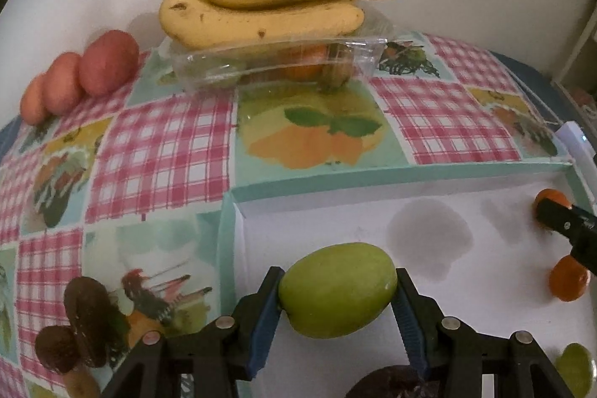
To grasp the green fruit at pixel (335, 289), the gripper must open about 0.047 m.
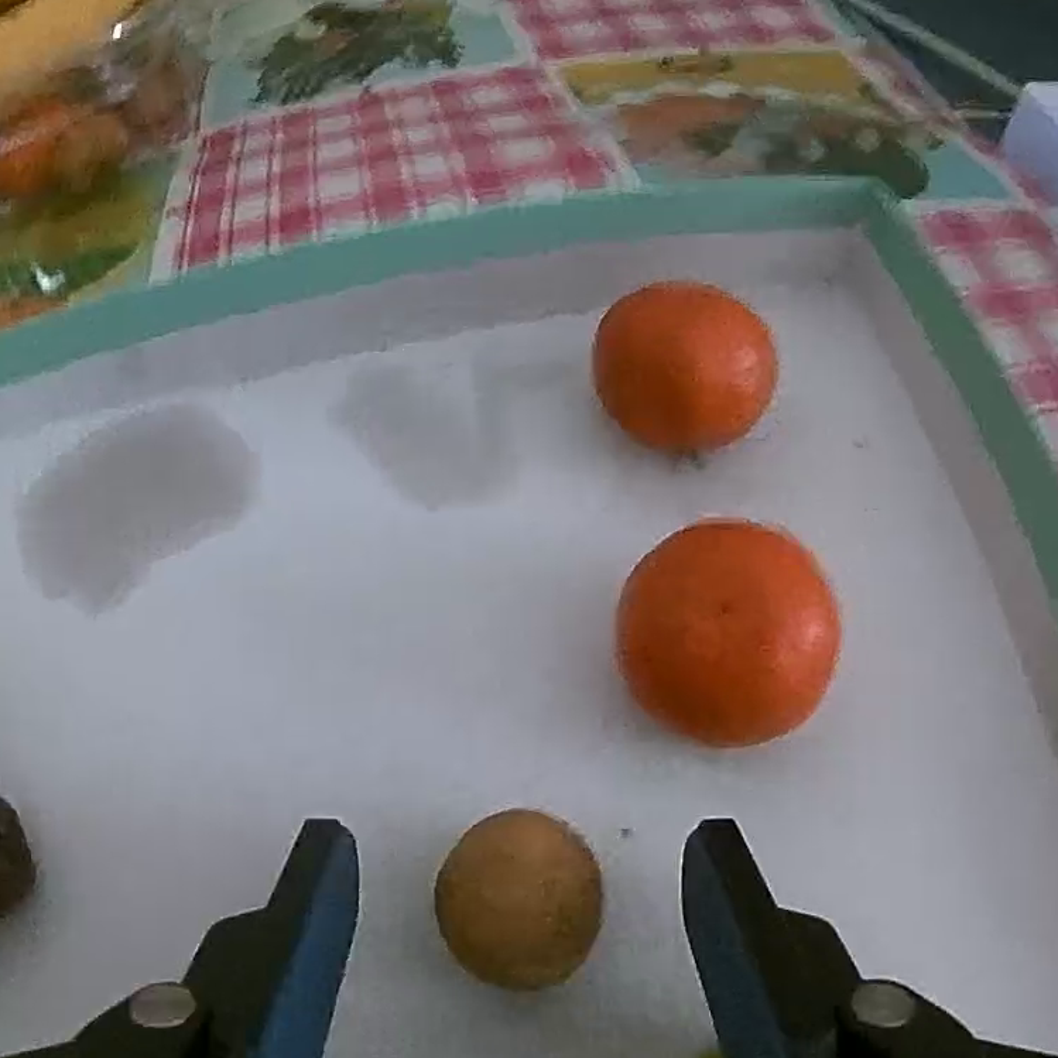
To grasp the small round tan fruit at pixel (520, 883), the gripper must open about 0.024 m.
